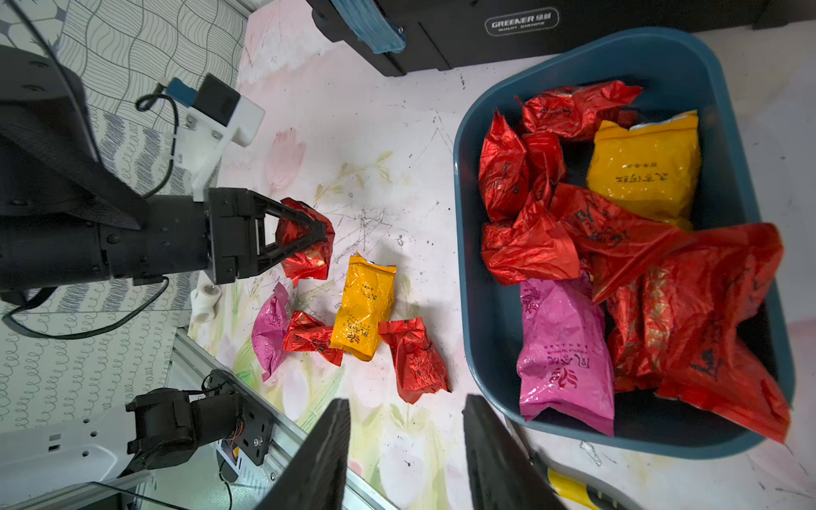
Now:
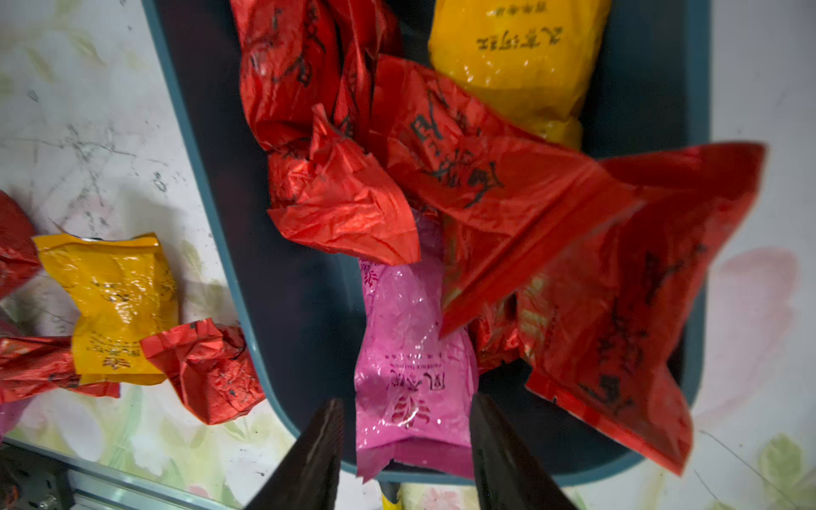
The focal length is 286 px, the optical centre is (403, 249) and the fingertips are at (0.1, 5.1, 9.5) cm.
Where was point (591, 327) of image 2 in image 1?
[697, 329]
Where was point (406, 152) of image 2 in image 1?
[570, 227]
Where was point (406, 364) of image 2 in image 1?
[560, 349]
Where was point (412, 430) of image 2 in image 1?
[563, 392]
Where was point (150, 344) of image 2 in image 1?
[382, 326]
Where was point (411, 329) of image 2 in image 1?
[565, 330]
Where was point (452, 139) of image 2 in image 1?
[600, 222]
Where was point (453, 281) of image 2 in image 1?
[600, 285]
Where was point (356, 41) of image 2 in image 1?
[547, 176]
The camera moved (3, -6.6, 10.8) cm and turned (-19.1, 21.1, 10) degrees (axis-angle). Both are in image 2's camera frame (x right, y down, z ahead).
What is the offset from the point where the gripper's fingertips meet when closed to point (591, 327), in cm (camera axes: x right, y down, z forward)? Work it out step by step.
Match in image 1: (697, 329)
Lens distortion: small
Without the rotation = (697, 329) rotated by (19.1, -21.1, -10) degrees = (533, 192)
Parallax in y = 192 - 327 = -135 px
Pixels from centre = 192 - 249 = -57 px
Depth = (focal length · move down - pixels from centre · move ahead) / parallax = (286 · (-6.6) - (-57) · 10.8) / (-135) = (-1887.6 - (-615.6)) / (-135) = -1272 / (-135) = 9.4 cm
Right of the camera ≈ 6.2 cm
Down from the camera ≈ 2.4 cm
Offset = (right, down, depth) - fingertips = (6.2, 2.4, 9.4) - (0.1, 5.1, 9.5) = (6.1, -2.7, -0.1) cm
Between the fingers? no
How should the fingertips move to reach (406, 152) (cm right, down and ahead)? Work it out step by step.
Match in image 1: (570, 227)
Lens distortion: small
Without the rotation = (570, 227) rotated by (19.1, -21.1, -10) degrees = (444, 114)
Parallax in x = 444 - 406 = 38 px
Pixels from centre = 444 - 403 = 41 px
Depth = (focal length · move right - pixels from centre · move ahead) / parallax = (286 · 3 - 41 · 10.8) / 38 = (858 - 442.8) / 38 = 415.2 / 38 = 10.9 cm
Right of the camera ≈ 0.1 cm
Down from the camera ≈ -3.5 cm
Offset = (right, down, depth) - fingertips = (0.1, -3.5, 10.9) - (0.1, 5.1, 9.5) = (0.0, -8.6, 1.4) cm
Between the fingers? no
